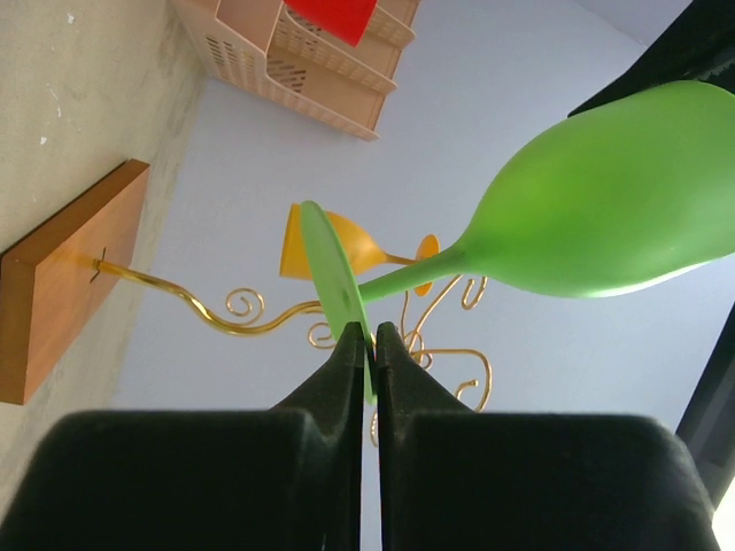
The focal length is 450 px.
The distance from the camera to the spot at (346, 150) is 77.8 centimetres.
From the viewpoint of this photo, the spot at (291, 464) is 3.3 centimetres away.
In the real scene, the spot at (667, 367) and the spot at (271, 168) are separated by 97.5 centimetres, point to point.
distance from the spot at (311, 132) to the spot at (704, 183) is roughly 67.6 centimetres
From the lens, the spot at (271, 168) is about 75.4 centimetres away.
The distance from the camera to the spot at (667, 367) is 103.1 centimetres.
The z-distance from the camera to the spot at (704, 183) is 15.7 centimetres.
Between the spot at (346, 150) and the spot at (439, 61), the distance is 22.7 centimetres.
